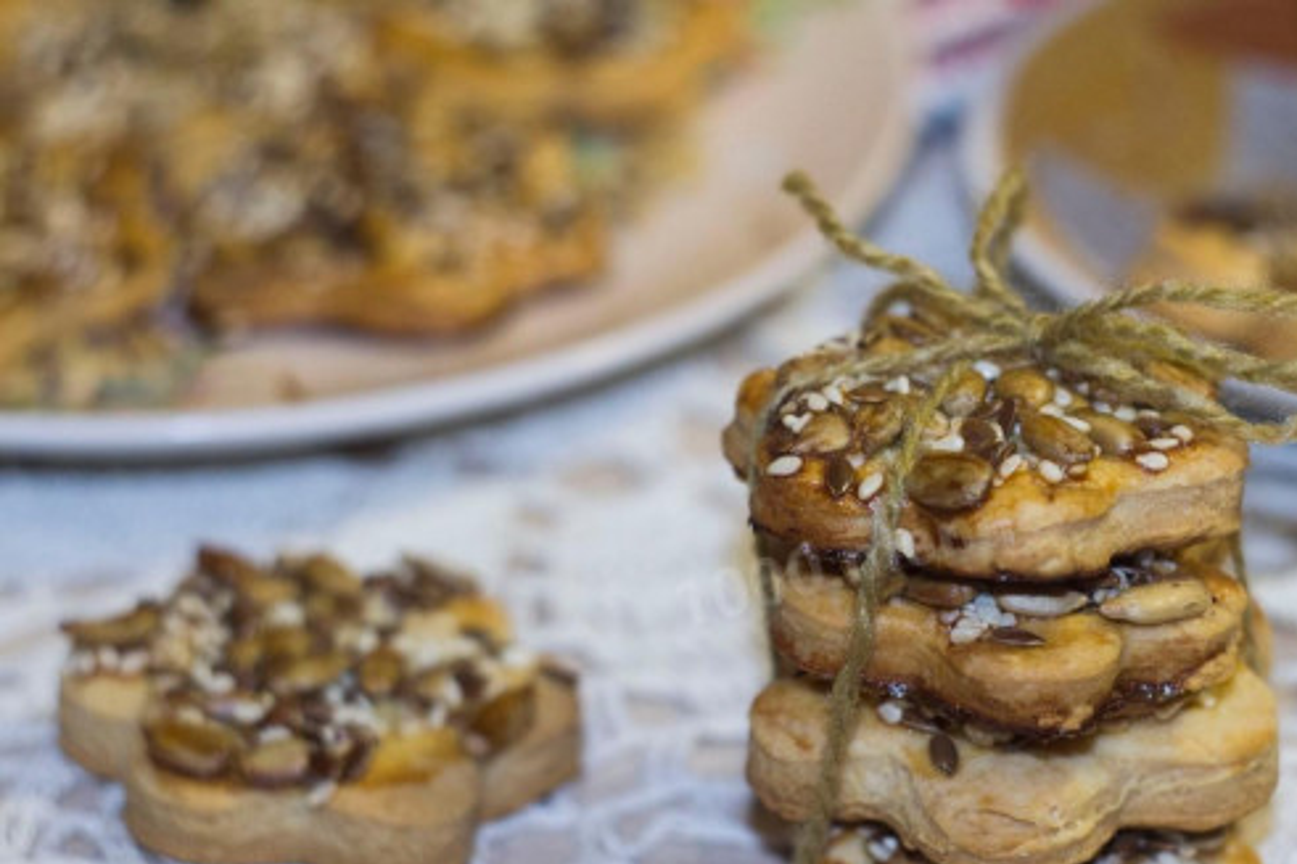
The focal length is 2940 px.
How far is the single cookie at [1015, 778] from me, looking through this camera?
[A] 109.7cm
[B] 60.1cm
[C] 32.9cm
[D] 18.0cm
C
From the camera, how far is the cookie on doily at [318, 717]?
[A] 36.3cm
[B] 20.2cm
A
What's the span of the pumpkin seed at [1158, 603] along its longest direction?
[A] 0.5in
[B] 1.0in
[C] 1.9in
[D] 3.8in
A
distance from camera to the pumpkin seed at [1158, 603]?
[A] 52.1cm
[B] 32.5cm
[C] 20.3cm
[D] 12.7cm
B
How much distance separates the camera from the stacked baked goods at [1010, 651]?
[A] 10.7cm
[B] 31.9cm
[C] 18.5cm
B
